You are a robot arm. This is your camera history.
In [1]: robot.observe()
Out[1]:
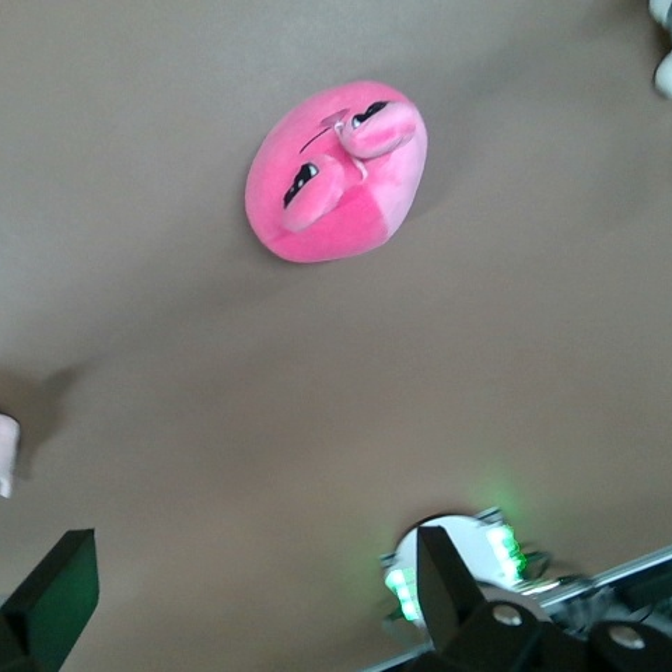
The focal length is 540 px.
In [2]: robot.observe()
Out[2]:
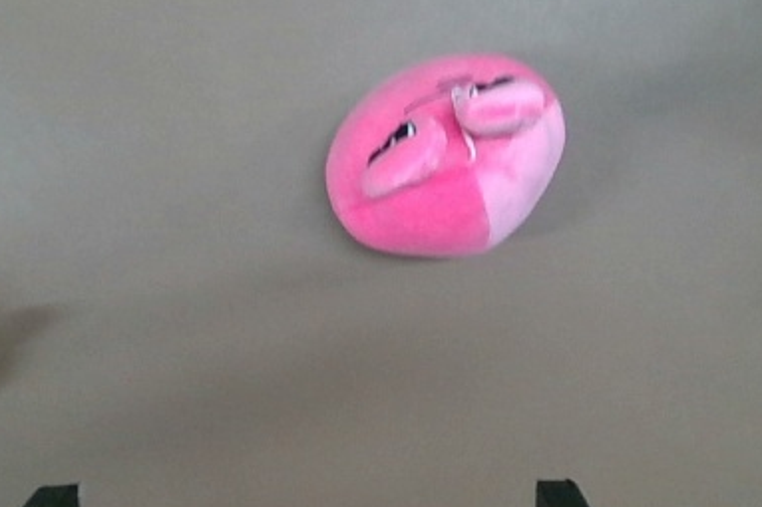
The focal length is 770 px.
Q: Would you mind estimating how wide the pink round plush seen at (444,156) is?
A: The span of the pink round plush seen at (444,156) from edge to edge is 0.180 m.
